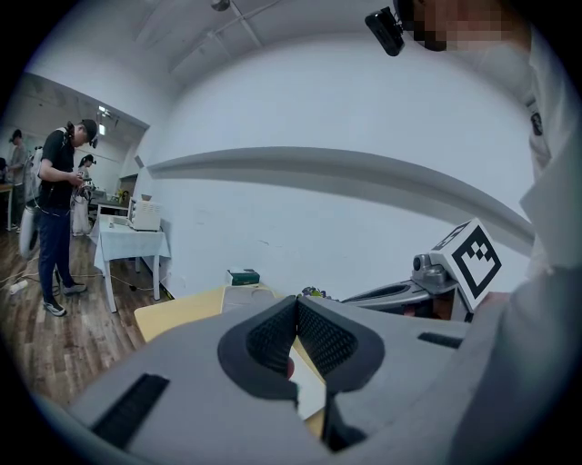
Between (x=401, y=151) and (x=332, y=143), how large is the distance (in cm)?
28.9

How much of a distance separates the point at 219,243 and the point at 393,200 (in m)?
1.074

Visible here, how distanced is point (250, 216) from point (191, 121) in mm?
1229

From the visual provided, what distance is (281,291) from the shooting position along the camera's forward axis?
73.1 cm

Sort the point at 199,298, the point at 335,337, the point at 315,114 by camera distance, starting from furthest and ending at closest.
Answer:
the point at 315,114, the point at 199,298, the point at 335,337

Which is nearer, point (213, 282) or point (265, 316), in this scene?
point (265, 316)

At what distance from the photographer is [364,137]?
1.535 ft

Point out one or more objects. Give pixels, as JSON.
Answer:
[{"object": "open box", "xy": [309, 390]}]

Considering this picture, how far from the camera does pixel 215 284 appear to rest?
0.893 metres

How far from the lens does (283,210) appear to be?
748 millimetres

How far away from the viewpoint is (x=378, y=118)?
440 millimetres

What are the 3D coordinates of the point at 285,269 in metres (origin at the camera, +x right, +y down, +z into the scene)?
(-0.036, 0.210, 0.728)

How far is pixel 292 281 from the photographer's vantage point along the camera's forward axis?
28.09 inches

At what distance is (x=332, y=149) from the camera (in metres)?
0.521

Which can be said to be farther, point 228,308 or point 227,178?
point 227,178

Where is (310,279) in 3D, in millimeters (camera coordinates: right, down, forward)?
(93, 252, 683)

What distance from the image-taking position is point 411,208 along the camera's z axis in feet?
1.764

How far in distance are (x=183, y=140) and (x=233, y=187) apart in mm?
840
